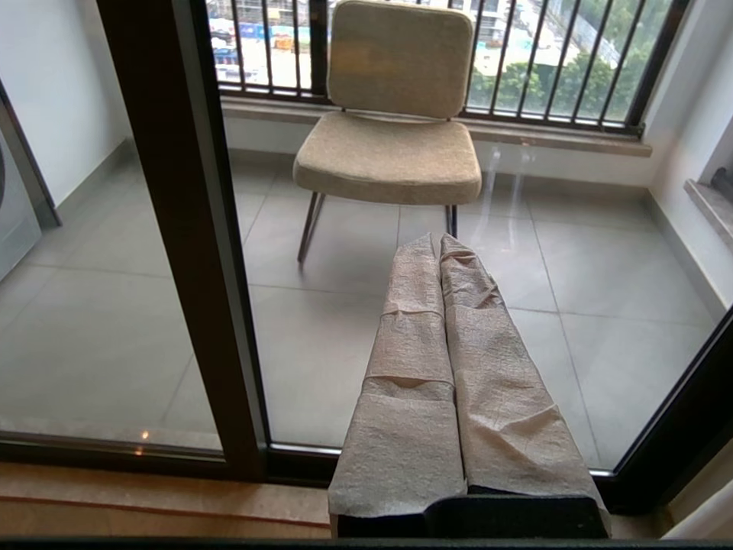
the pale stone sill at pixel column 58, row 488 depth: 1094 millimeters.
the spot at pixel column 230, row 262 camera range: 777 millimeters.
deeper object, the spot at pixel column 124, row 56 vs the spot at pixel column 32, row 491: The spot at pixel column 32, row 491.
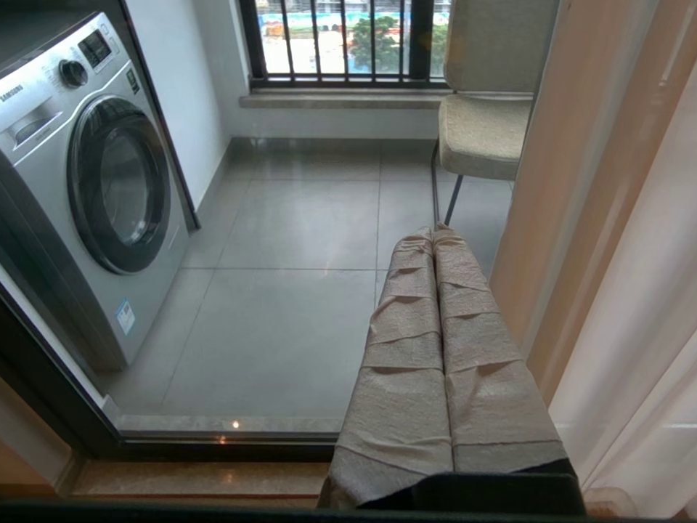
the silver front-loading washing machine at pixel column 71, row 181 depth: 1057 millimeters.
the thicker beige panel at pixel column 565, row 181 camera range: 393 millimeters.
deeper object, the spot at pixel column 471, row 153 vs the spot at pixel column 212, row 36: The spot at pixel column 212, row 36.
